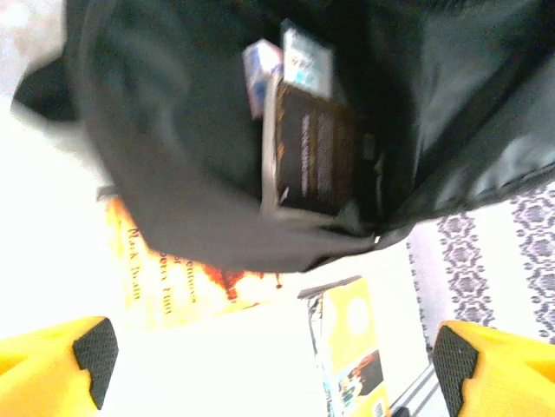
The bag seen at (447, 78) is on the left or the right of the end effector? Right.
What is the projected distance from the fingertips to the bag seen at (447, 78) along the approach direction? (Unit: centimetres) Around 20.4 cm.
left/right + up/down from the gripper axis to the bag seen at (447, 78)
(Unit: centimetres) Right by 13.0 cm / up by 5.0 cm.
